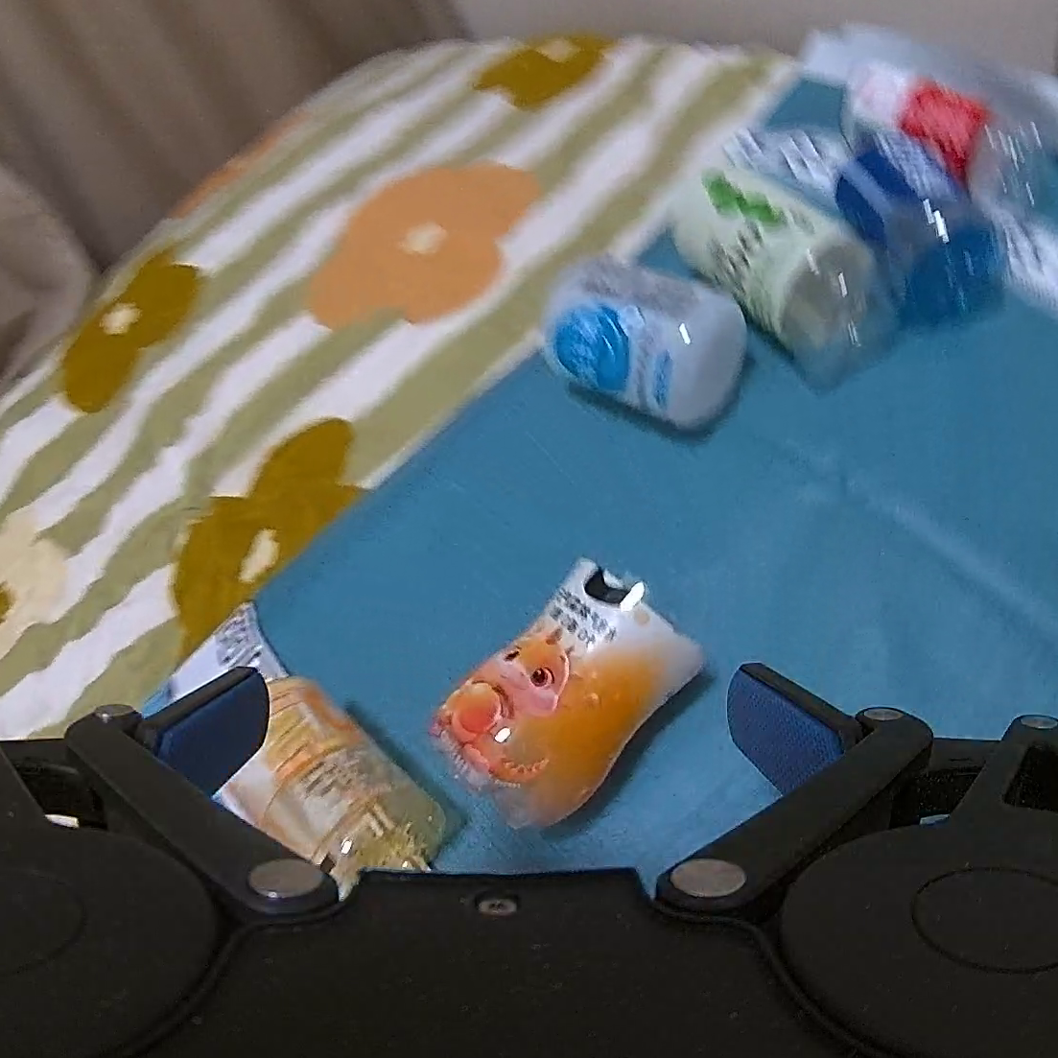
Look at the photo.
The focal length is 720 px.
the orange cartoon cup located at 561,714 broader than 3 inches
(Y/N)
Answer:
N.
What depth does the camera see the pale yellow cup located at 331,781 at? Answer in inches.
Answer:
As far as I can tell, the pale yellow cup located at 331,781 is 9 inches from the camera.
